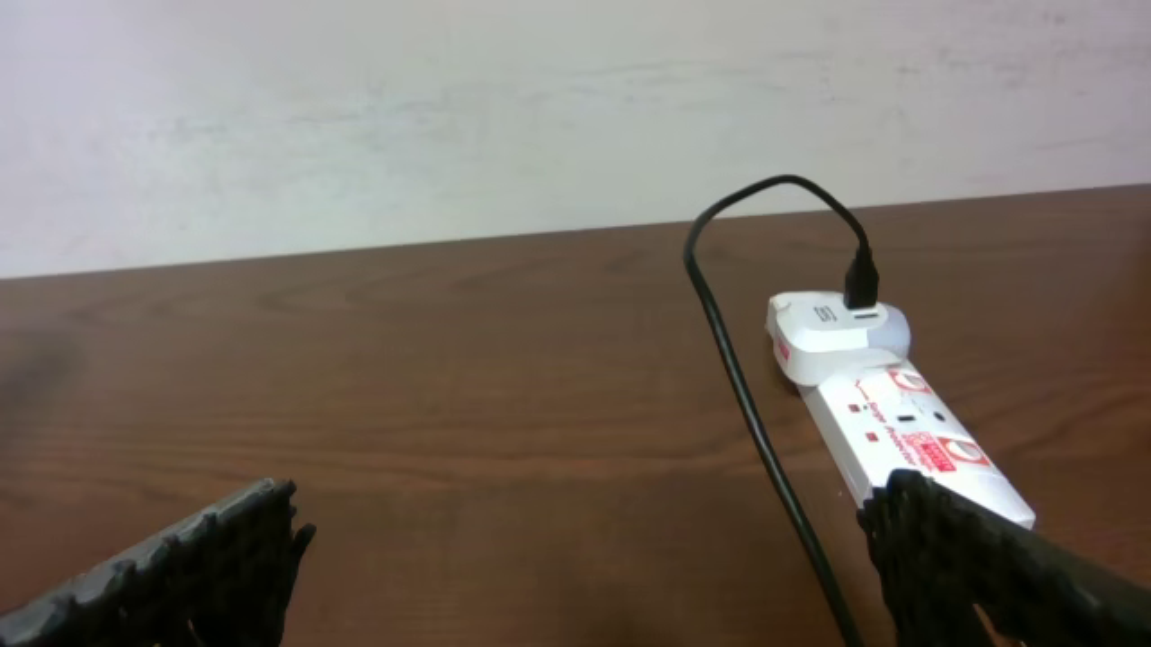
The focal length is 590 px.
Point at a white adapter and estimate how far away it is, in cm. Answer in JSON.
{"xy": [829, 338], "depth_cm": 32.6}
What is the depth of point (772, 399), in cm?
35.8
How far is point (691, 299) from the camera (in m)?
0.469
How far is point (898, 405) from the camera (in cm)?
31.3
